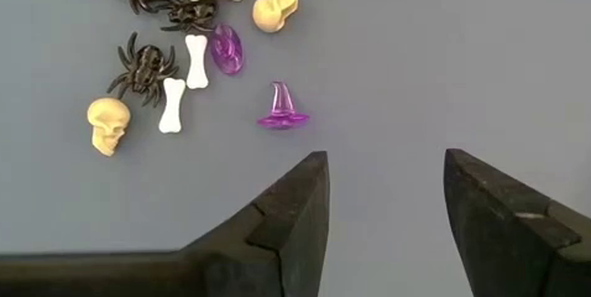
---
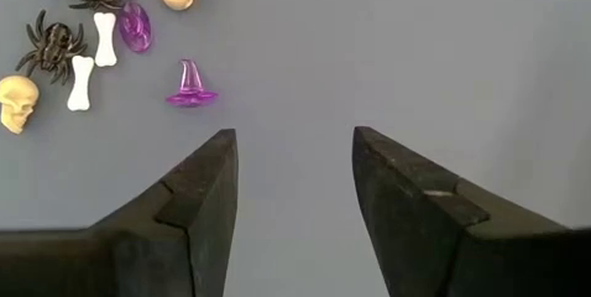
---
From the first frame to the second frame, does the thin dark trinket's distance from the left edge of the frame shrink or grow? shrink
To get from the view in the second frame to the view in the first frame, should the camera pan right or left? left
